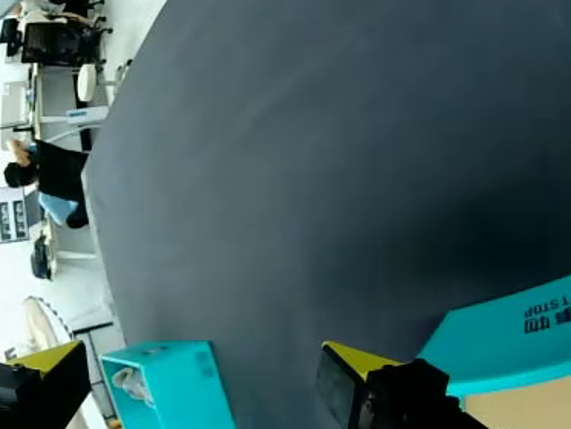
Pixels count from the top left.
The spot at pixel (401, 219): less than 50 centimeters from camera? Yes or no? Yes.
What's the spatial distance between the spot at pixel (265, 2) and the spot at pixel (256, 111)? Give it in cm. ~15.7 centimeters.
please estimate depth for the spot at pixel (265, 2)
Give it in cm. ~37.3 centimeters.
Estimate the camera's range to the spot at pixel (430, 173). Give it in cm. ~27.8 centimeters.
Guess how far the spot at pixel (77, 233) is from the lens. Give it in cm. ~278.9 centimeters.
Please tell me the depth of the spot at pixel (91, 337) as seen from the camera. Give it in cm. ~259.7 centimeters.
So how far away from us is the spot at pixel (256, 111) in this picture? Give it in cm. ~41.4 centimeters.
